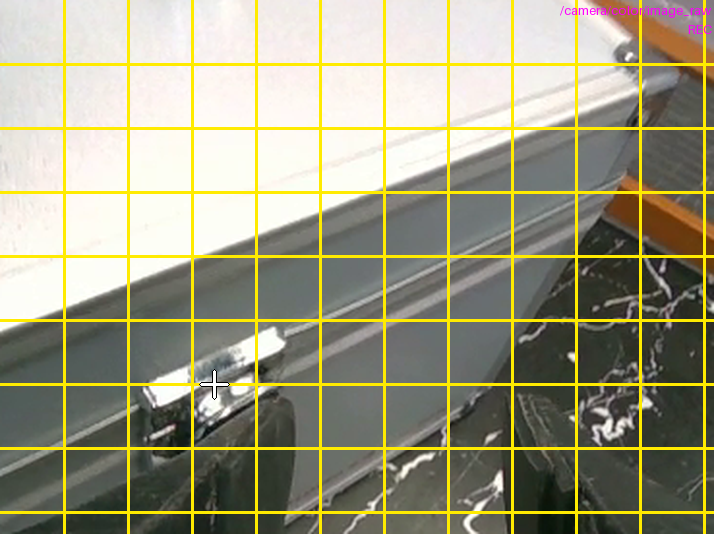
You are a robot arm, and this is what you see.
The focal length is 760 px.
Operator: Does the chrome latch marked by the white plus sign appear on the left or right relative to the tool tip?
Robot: left
